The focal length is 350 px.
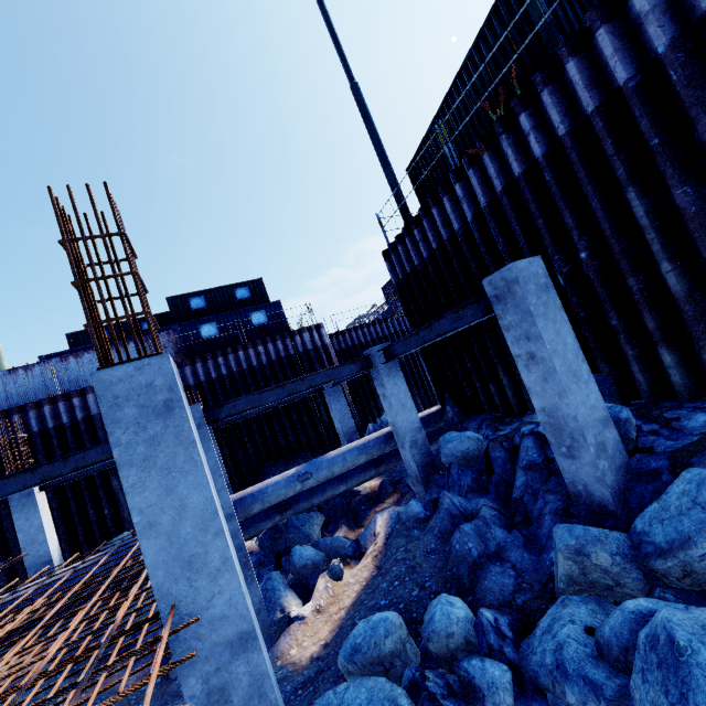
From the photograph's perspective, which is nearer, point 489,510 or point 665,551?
point 665,551

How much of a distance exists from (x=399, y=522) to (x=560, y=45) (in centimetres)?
938

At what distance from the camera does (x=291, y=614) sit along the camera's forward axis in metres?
7.48

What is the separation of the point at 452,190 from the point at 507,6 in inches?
140

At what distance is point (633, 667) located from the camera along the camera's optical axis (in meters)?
2.70

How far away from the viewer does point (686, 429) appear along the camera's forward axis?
482 centimetres

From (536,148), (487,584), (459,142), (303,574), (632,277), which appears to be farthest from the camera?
(459,142)

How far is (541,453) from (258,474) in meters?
13.5

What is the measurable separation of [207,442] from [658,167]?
922cm

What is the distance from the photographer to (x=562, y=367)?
479cm

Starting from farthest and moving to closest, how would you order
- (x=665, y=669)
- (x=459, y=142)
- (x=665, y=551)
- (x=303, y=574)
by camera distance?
(x=459, y=142), (x=303, y=574), (x=665, y=551), (x=665, y=669)

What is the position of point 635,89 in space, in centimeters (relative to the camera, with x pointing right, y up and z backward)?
(409, 380, -510)

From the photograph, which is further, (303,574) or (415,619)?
(303,574)

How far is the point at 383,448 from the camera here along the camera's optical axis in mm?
11094

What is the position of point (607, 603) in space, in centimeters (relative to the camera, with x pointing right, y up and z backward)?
(269, -265, -373)

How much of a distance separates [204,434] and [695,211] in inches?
363

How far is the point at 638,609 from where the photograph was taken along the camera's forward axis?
9.98 feet

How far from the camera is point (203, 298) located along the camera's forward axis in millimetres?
22547

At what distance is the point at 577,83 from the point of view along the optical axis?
5691mm

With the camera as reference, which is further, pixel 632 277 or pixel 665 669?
pixel 632 277

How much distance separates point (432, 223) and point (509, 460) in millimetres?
6347

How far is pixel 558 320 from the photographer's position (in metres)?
4.97

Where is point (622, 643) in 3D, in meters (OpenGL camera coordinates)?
(2.25, -2.43, -2.95)
